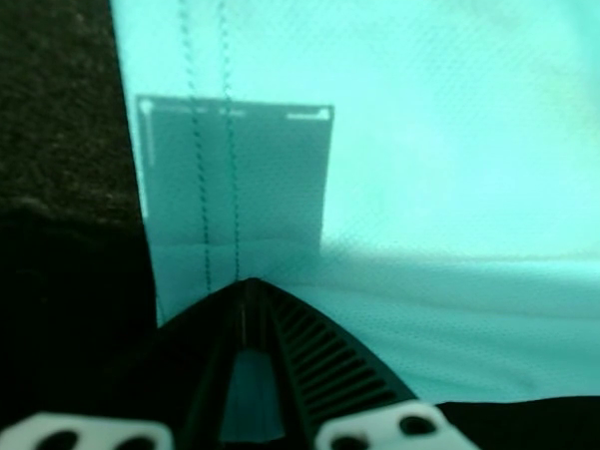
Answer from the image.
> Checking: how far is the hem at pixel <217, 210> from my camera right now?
about 118 millimetres
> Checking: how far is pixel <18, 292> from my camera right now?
about 121 millimetres
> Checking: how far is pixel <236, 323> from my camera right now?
about 111 millimetres
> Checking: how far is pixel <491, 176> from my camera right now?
about 126 millimetres
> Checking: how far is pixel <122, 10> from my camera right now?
about 94 millimetres
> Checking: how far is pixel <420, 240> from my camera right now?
about 132 millimetres
